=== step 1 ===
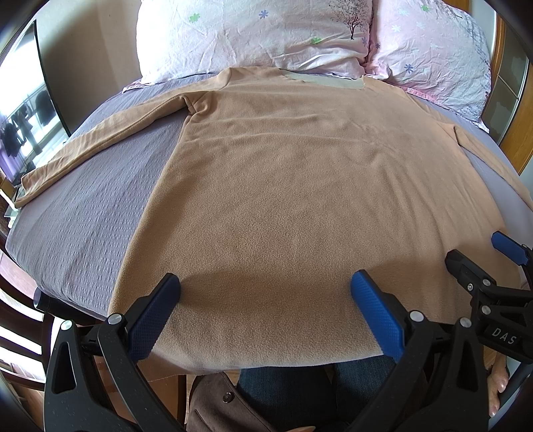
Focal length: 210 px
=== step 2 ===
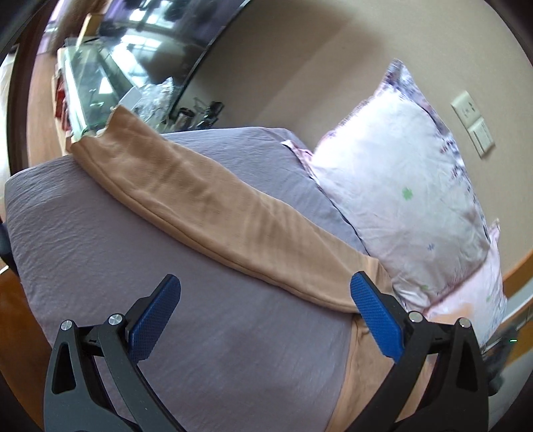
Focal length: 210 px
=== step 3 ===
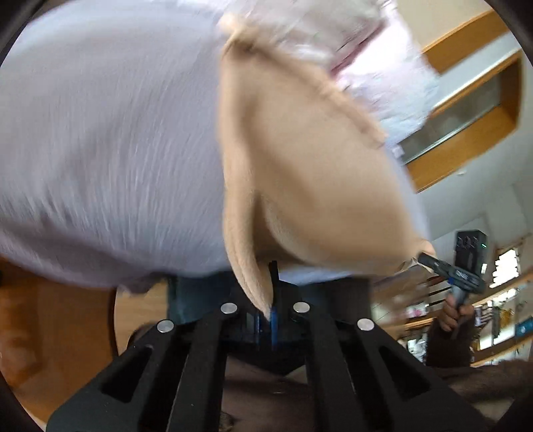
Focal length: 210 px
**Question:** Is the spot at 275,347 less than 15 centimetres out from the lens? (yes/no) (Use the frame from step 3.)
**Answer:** yes

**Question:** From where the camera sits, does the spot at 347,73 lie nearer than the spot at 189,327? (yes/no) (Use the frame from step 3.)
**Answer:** no

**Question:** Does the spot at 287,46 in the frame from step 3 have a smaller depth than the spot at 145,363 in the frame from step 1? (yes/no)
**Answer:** no

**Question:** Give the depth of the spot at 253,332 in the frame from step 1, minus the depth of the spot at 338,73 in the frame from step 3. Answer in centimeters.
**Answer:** -35.0 centimetres

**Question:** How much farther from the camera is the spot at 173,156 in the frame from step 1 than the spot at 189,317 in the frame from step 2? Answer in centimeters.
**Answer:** 7.0 centimetres

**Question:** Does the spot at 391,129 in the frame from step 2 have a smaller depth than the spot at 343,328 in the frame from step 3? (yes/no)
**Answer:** no

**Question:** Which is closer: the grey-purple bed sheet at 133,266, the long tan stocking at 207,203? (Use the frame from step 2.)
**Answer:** the grey-purple bed sheet

